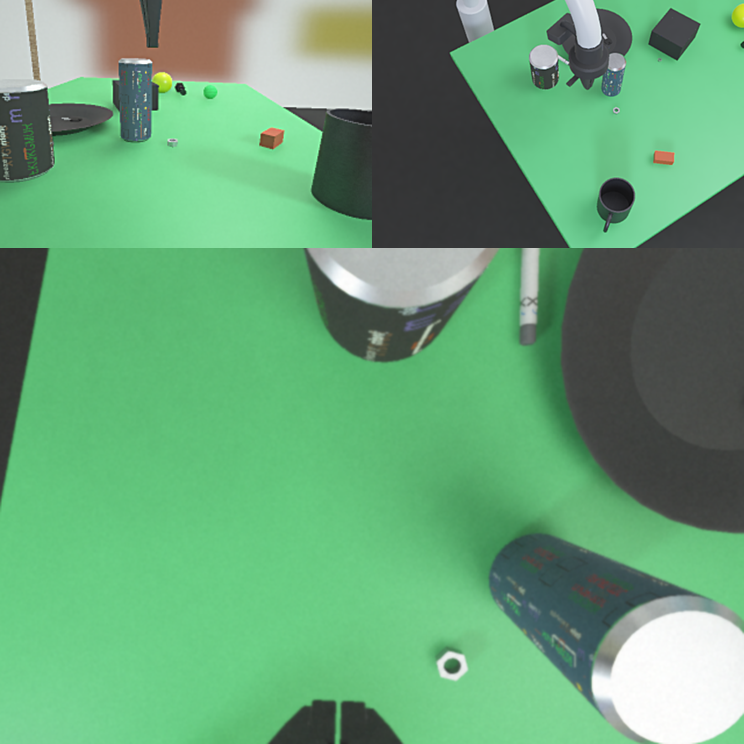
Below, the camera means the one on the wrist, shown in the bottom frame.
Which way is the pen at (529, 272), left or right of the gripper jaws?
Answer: right
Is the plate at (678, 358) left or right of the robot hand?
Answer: right
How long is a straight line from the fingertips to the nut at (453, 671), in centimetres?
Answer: approximately 17.3 centimetres
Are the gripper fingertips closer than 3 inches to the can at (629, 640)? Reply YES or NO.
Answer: NO
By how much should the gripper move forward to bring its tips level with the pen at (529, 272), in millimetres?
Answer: approximately 138 millimetres
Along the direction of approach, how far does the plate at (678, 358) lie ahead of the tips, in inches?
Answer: approximately 5.6 inches
